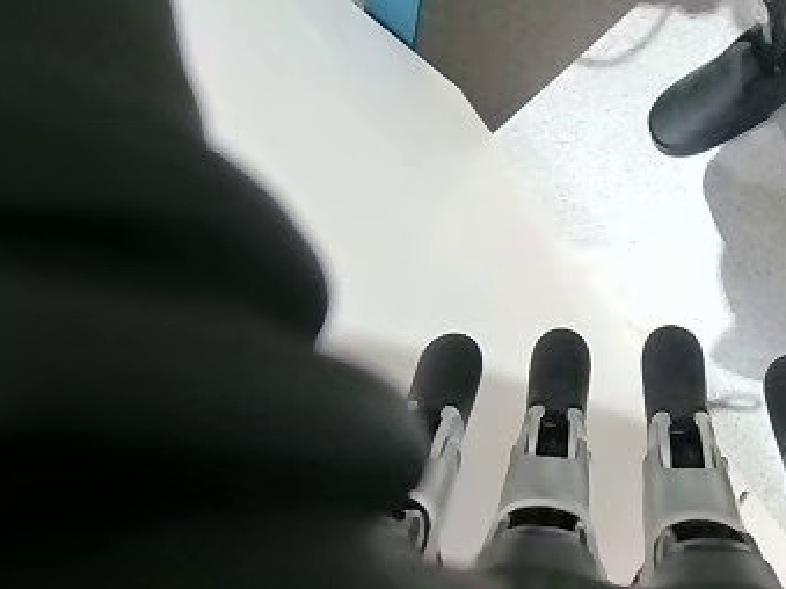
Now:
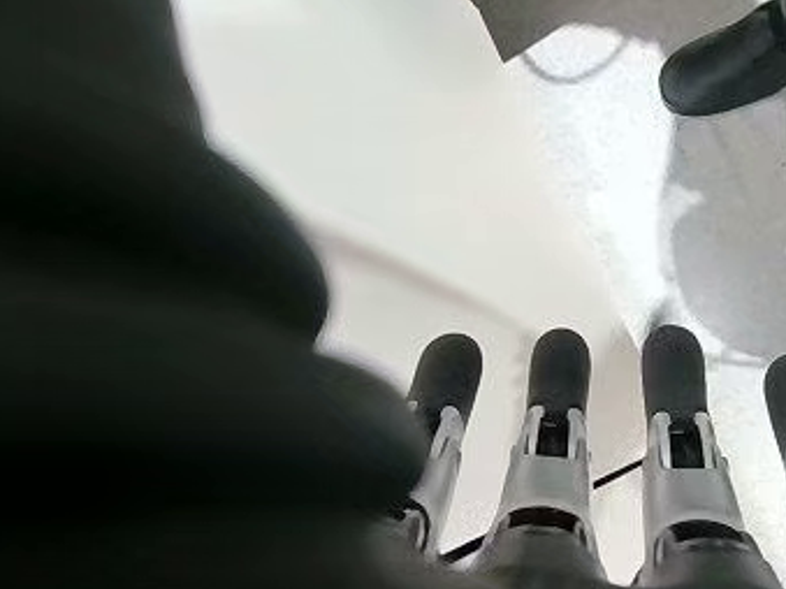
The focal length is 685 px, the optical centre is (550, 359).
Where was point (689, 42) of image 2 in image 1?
[673, 84]
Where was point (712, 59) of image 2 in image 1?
[700, 95]
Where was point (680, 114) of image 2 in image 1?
[675, 155]
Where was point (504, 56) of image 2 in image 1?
[490, 127]
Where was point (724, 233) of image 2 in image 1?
[743, 263]
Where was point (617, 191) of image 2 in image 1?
[626, 240]
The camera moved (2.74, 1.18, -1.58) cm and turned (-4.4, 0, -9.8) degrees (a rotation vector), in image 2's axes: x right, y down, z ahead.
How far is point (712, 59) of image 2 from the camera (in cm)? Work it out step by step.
Match in image 1: (700, 95)
Lens distortion: small
Corrected for the turn = (700, 95) rotated by (4.4, 0, 9.8) degrees = (753, 64)
Disparity in x = 753 - 712 = 41 px
Pixels from centre = 753 - 550 = 203 px
Depth = (focal length * move right - pixels from centre * move ahead) / disparity = (685 * 2.74 - 203 * (-1.58)) / 41 = (1876.9 - (-320.74)) / 41 = 2197.64 / 41 = 53.6 cm
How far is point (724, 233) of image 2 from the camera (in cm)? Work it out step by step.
Match in image 1: (743, 263)
Lens distortion: small
Corrected for the turn = (743, 263) rotated by (4.4, 0, 9.8) degrees = (764, 244)
Disparity in x = 764 - 724 = 40 px
Pixels from centre = 764 - 550 = 214 px
Depth = (focal length * move right - pixels from centre * move ahead) / disparity = (685 * 2.74 - 214 * (-1.58)) / 40 = (1876.9 - (-338.12)) / 40 = 2215.02 / 40 = 55.4 cm
